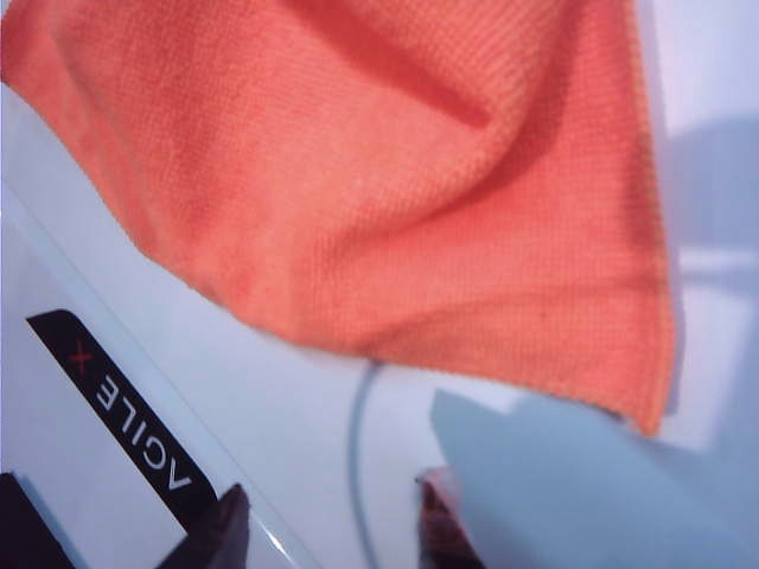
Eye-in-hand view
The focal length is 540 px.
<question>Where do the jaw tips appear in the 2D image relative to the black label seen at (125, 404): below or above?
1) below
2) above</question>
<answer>1) below</answer>
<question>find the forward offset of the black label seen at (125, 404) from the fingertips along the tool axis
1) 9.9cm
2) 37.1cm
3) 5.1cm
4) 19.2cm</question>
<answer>1) 9.9cm</answer>
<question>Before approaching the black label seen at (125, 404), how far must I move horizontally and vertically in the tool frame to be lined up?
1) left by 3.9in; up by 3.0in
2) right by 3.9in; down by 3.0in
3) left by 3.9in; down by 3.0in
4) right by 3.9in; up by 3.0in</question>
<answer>3) left by 3.9in; down by 3.0in</answer>
